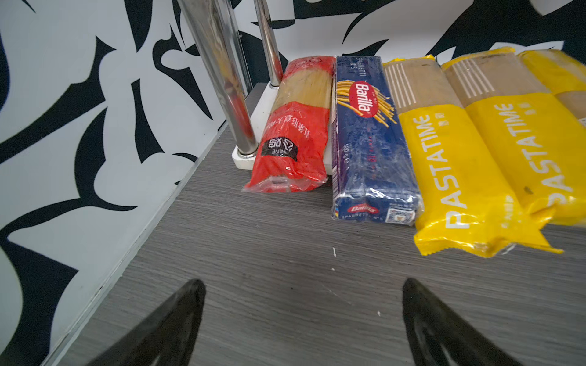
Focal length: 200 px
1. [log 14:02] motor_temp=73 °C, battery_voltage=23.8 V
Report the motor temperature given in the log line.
The motor temperature is 73 °C.
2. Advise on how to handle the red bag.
Grip it gently around the middle, so the dry pasta inside doesn't snap and the plastic doesn't tear.
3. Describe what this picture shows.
Several packs of pasta in red, blue and yellow packaging lie in a row on a grey wood-grain surface beside metal posts, with black-and-white patterned panels behind and two dark gripper fingers in the foreground.
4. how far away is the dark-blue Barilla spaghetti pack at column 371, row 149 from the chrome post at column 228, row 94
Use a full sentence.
The distance of the chrome post at column 228, row 94 from the dark-blue Barilla spaghetti pack at column 371, row 149 is about 14.8 cm.
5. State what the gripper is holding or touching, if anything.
Nothing, its fingers are empty.
